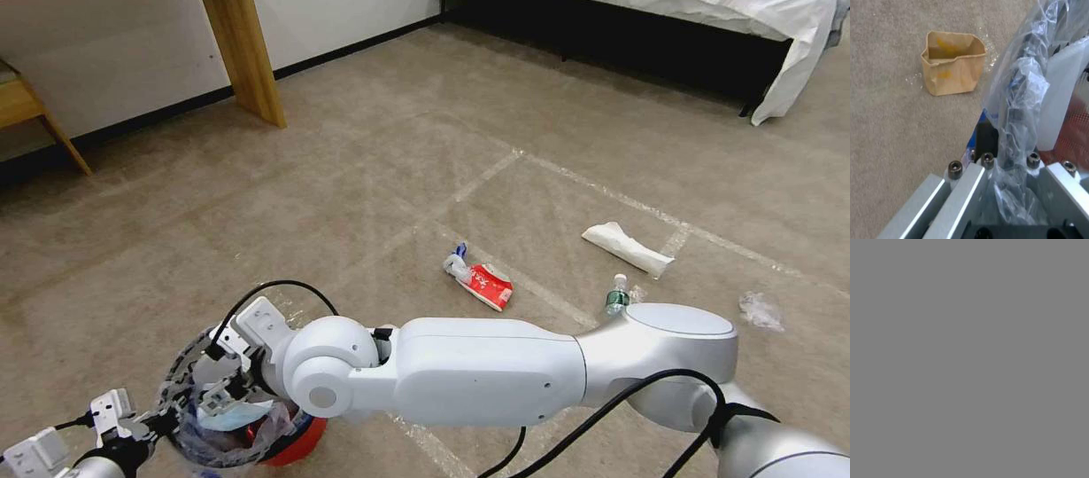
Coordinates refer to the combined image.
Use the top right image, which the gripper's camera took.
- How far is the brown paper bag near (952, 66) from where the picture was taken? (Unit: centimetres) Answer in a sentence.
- The distance from the camera to the brown paper bag near (952, 66) is 43.5 cm.
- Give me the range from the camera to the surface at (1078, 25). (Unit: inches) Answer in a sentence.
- The z-distance from the camera to the surface at (1078, 25) is 4.7 in.
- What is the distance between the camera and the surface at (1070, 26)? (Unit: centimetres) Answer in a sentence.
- The distance between the lens and the surface at (1070, 26) is 11.7 cm.
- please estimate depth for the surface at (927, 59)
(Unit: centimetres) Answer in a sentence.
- The surface at (927, 59) appears at a camera distance of 41.3 cm.
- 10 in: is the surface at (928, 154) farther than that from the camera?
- Yes.
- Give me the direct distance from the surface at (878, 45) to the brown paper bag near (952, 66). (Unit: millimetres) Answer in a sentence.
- The surface at (878, 45) and the brown paper bag near (952, 66) sit about 194 mm from each other.
